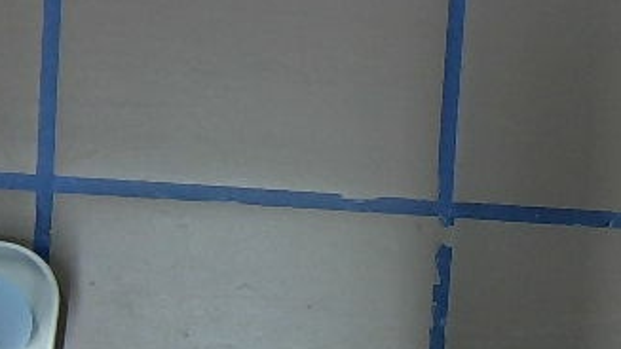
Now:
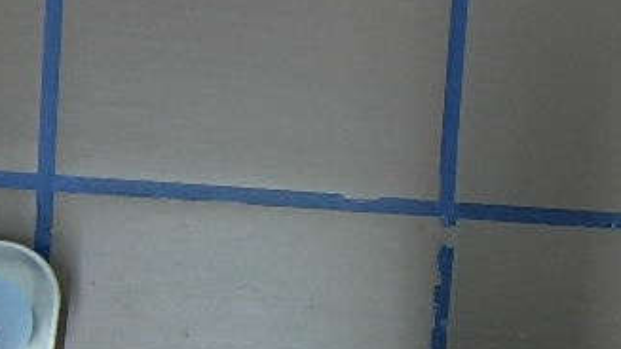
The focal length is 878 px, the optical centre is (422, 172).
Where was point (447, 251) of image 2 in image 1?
[445, 250]
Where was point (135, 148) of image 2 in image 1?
[134, 149]
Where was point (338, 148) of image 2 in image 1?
[337, 148]
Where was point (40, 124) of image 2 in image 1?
[39, 125]
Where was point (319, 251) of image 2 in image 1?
[318, 251]
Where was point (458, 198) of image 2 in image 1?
[456, 197]
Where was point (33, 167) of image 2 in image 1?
[32, 168]
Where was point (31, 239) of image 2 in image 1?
[30, 240]
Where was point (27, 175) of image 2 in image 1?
[26, 176]
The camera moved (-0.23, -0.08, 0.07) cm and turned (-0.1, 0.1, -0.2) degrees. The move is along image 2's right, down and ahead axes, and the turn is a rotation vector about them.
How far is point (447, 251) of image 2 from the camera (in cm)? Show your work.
Same point in image 1: (445, 250)
Lens distortion: small
Without the rotation = (445, 250) rotated by (0.1, -0.1, 0.2) degrees = (443, 249)
Disparity in x = 443 - 447 = -4 px, too small to triangulate
Depth by eye ~ 53.4 cm
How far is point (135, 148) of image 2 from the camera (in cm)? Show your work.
Same point in image 1: (134, 149)
Lens distortion: small
Without the rotation = (134, 149) rotated by (0.1, -0.1, 0.2) degrees = (132, 146)
Disparity in x = 132 - 135 = -3 px, too small to triangulate
Depth by eye ~ 52.3 cm
